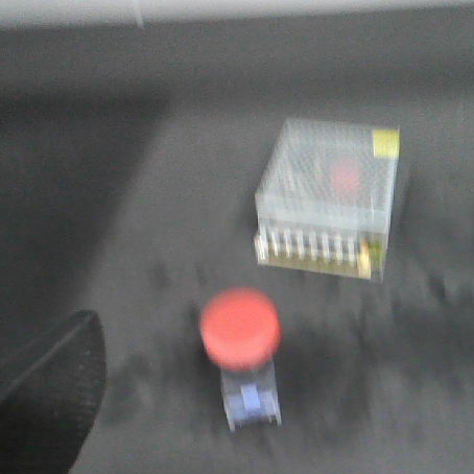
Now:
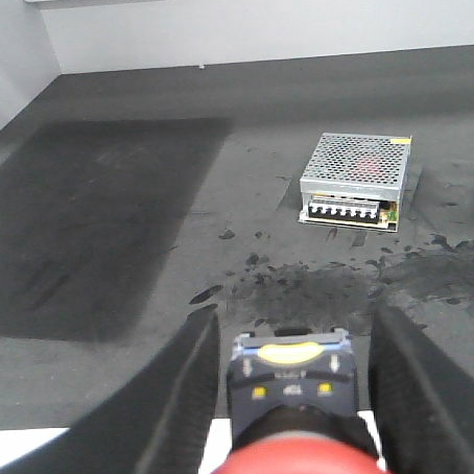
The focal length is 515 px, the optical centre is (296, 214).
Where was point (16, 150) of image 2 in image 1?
out of view
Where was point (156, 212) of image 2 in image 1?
[71, 237]
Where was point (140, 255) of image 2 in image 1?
[44, 308]
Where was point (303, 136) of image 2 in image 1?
[261, 122]
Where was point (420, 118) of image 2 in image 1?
[407, 101]
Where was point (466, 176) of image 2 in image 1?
[465, 189]
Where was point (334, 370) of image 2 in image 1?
moved
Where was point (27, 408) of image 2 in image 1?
out of view
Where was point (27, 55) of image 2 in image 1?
out of view
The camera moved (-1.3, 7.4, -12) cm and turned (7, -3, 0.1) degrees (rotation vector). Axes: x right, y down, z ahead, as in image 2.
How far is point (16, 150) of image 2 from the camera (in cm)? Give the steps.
In image 1: out of view, so can't triangulate
Estimated depth ≈ 70.5 cm
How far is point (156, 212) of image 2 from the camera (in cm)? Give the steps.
In image 1: (71, 237)
Lens distortion: small
With the camera's turn undone = (71, 237) rotated by (-7, 3, -0.1) degrees = (100, 300)
Parallax in y = 300 − 212 = 88 px
Pixels from centre = 300 − 214 = 86 px
Depth = (focal length × move down − pixels from centre × move ahead) ÷ parallax = (515 × 7.4 − 86 × (-12)) ÷ 88 = (3811 − (-1032)) ÷ 88 = 4843 ÷ 88 = 55.0 cm
